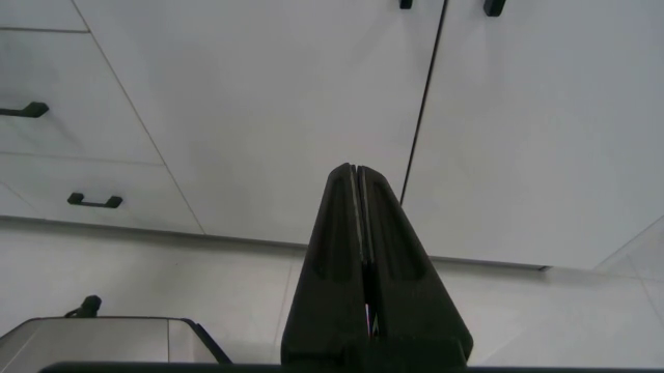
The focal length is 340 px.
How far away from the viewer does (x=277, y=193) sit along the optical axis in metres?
0.59

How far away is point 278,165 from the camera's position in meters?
0.53

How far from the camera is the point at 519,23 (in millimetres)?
332

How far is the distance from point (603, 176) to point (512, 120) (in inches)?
7.41

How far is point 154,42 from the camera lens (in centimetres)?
38.6

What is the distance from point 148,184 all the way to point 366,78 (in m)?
0.43

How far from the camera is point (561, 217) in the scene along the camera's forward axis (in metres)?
0.56

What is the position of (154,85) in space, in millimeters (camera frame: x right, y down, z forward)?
(-225, -134, 433)

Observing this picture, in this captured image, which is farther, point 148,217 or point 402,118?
point 148,217

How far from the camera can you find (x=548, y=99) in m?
0.40

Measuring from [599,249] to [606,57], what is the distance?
0.42 metres

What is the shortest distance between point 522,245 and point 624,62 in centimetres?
37.8

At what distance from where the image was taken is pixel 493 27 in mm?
337

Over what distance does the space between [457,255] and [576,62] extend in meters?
0.43

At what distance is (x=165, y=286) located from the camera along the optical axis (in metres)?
0.76

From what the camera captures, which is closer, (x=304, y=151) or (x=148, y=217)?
(x=304, y=151)

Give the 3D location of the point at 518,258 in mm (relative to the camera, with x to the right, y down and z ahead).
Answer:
(383, 140, 680)

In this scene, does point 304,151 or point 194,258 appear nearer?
point 304,151

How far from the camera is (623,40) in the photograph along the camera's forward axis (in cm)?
33.5

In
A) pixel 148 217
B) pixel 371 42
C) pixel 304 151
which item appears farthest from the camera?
pixel 148 217

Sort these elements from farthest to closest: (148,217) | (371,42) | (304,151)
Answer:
(148,217) → (304,151) → (371,42)

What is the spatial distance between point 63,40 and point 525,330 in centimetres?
90.8

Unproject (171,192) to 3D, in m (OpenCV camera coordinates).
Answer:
(-0.284, 0.005, 0.612)
